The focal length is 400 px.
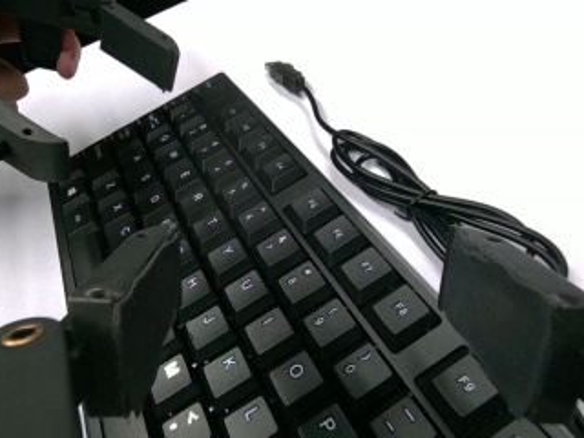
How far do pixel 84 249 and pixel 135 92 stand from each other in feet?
0.509

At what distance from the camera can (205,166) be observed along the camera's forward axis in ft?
0.661

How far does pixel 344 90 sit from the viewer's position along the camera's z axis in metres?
0.247

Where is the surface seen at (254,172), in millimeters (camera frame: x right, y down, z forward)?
(-18, -23, 192)

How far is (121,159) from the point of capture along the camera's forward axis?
22.1 centimetres

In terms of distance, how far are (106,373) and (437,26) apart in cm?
28.7

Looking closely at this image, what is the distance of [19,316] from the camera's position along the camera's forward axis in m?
0.189

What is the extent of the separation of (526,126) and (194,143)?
0.168 metres

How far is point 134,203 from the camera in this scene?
200mm

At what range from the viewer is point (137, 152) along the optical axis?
0.223 metres

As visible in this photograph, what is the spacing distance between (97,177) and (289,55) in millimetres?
157

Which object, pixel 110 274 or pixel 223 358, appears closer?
pixel 110 274

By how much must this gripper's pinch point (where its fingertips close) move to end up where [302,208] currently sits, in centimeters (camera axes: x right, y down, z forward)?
(0.1, -1.1, 5.5)

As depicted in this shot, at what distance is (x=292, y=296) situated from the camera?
14.4 cm

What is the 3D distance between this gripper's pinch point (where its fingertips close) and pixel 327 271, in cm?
4.2

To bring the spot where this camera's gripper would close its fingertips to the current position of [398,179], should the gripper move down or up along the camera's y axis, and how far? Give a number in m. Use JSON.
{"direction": "up", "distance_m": 0.025}

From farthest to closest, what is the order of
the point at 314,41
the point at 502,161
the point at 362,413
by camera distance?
the point at 314,41 → the point at 502,161 → the point at 362,413

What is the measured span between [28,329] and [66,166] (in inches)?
3.85

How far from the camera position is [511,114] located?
0.207 meters

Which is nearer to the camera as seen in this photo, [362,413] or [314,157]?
[362,413]

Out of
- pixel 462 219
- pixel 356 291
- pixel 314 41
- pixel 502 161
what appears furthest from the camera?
pixel 314 41

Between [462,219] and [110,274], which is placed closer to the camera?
[110,274]

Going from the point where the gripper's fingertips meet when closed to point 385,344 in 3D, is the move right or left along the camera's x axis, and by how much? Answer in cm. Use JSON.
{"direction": "right", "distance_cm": 2.7}

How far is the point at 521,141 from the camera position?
0.195 m

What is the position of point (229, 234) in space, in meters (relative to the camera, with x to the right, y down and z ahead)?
(-0.027, 0.007, 0.170)

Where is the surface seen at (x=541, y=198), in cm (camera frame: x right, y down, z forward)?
(10.6, -0.9, 17.4)

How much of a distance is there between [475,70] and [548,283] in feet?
0.654
